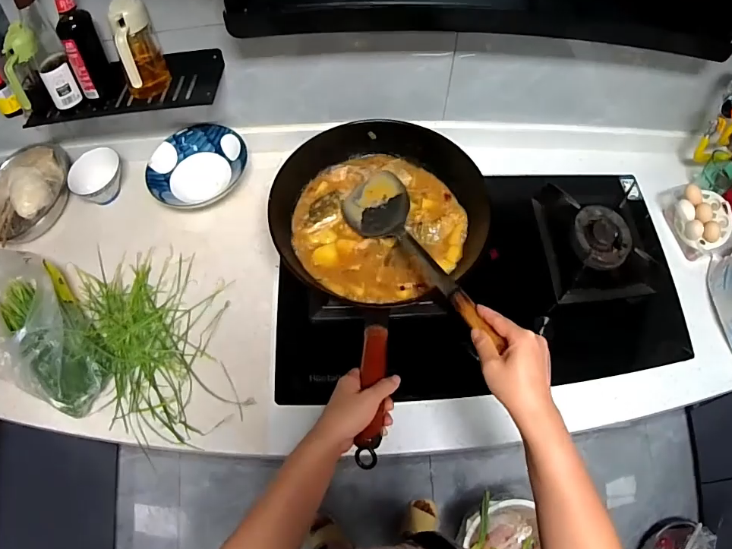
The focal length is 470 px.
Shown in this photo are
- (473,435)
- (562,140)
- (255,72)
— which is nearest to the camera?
(473,435)

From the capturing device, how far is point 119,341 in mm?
722

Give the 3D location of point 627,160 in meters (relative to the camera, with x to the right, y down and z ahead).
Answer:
(0.611, -0.246, 0.943)

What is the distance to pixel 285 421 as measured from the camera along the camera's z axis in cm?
69.1

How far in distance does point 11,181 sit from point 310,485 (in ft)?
3.076

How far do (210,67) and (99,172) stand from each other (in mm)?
327

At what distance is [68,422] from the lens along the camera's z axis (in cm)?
66.1

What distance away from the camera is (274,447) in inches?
26.72

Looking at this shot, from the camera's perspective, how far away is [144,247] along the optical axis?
0.830 meters

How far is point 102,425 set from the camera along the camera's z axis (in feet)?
2.186

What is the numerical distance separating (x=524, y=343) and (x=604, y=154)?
710 mm

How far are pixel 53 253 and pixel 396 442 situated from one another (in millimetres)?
753

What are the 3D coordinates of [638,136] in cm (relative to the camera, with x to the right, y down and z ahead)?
(64.1, -30.0, 92.1)

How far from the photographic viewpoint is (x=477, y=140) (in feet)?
2.953

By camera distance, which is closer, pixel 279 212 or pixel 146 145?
pixel 279 212

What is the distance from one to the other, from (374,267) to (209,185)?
0.404m

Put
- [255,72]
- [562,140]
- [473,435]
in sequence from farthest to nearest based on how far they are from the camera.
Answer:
[562,140] > [255,72] > [473,435]

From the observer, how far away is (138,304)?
756 millimetres

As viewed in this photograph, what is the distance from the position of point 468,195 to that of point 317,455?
1.513ft

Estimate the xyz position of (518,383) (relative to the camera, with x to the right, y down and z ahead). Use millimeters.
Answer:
(148, 109, 432)

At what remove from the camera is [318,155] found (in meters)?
0.745
